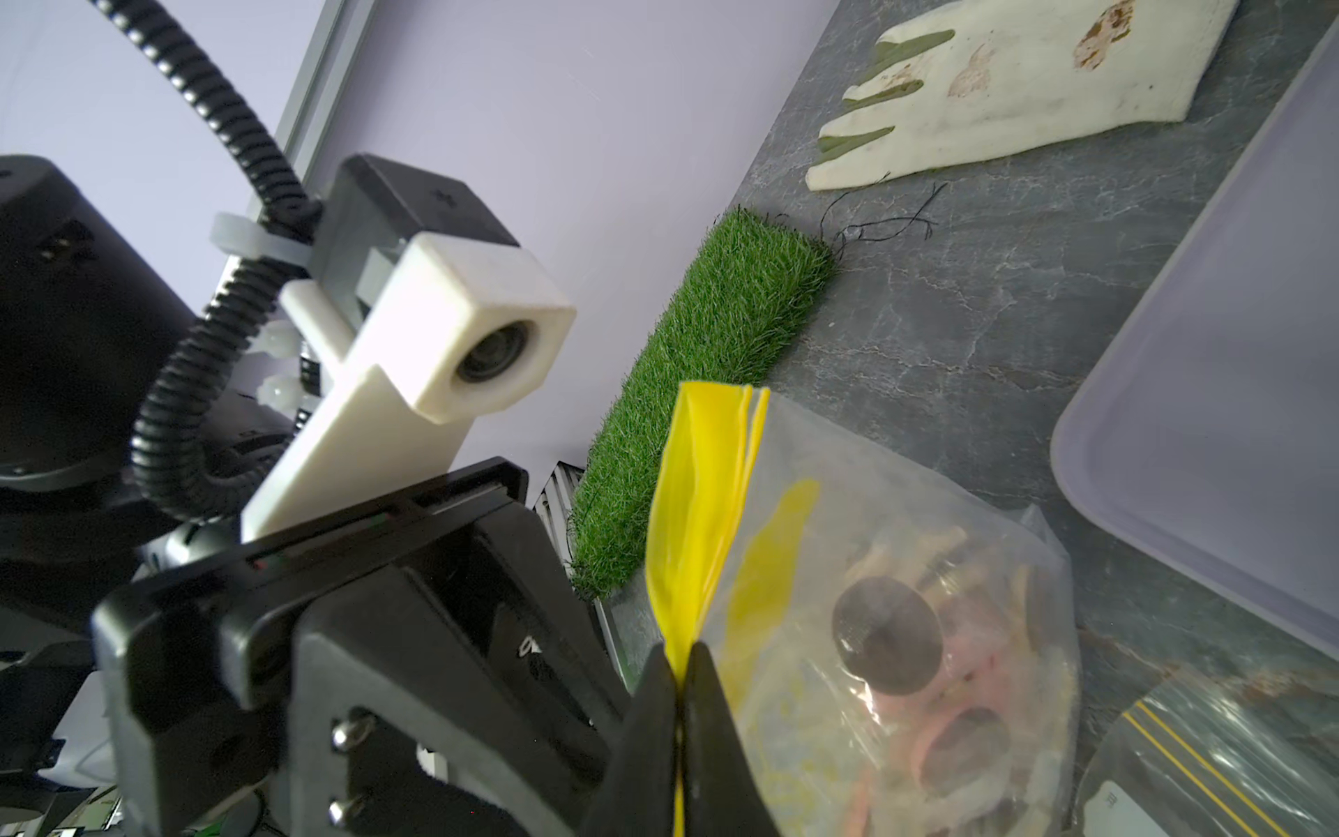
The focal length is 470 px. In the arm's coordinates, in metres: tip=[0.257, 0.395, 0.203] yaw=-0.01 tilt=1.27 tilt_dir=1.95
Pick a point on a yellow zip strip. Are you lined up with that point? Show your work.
Yellow zip strip: at (1141, 704)
Where the gripper would land if lowered vertically: (1033, 724)
Gap right in the picture ≈ 0.037 m
Gap up in the picture ≈ 0.004 m
Picture right, in the arm's axes = (cos(yaw), sin(yaw)) = (cos(-0.01), sin(-0.01)) = (1.000, -0.010)
Picture up, in the arm's axes = (-sin(yaw), cos(yaw)) = (0.010, 1.000)
Move = gap right · picture right + gap up · picture up = 0.037 · (1.000, -0.010) + 0.004 · (0.010, 1.000) = (0.037, 0.004) m
New position = tip + move = (0.257, 0.395) + (0.037, 0.004) = (0.294, 0.399) m
Distance to move = √(0.037² + 0.004²) = 0.037 m
Lined up (within 0.02 m)? 0.037 ≥ 0.02, so no
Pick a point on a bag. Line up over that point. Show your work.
Bag: at (1192, 771)
Where the gripper would land if lowered vertically: (1033, 724)
Gap right in the picture ≈ 0.042 m
Gap up in the picture ≈ -0.014 m
Picture right, in the arm's axes = (cos(yaw), sin(yaw)) = (cos(-0.01), sin(-0.01)) = (1.000, -0.010)
Picture up, in the arm's axes = (-sin(yaw), cos(yaw)) = (0.010, 1.000)
Move = gap right · picture right + gap up · picture up = 0.042 · (1.000, -0.010) + (-0.014) · (0.010, 1.000) = (0.042, -0.014) m
New position = tip + move = (0.257, 0.395) + (0.042, -0.014) = (0.299, 0.381) m
Distance to move = √(0.042² + (-0.014)²) = 0.044 m
Lined up to begin with (within 0.02 m)? 0.044 ≥ 0.02, so no
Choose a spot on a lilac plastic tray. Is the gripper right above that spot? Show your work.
Lilac plastic tray: at (1197, 431)
Where the gripper would land if lowered vertically: (1033, 724)
Gap right in the picture ≈ 0.092 m
Gap up in the picture ≈ 0.086 m
Picture right, in the arm's axes = (cos(yaw), sin(yaw)) = (cos(-0.01), sin(-0.01)) = (1.000, -0.010)
Picture up, in the arm's axes = (-sin(yaw), cos(yaw)) = (0.010, 1.000)
Move = gap right · picture right + gap up · picture up = 0.092 · (1.000, -0.010) + 0.086 · (0.010, 1.000) = (0.093, 0.085) m
New position = tip + move = (0.257, 0.395) + (0.093, 0.085) = (0.350, 0.480) m
Distance to move = √(0.093² + 0.085²) = 0.126 m
Lined up (within 0.02 m)? 0.126 ≥ 0.02, so no
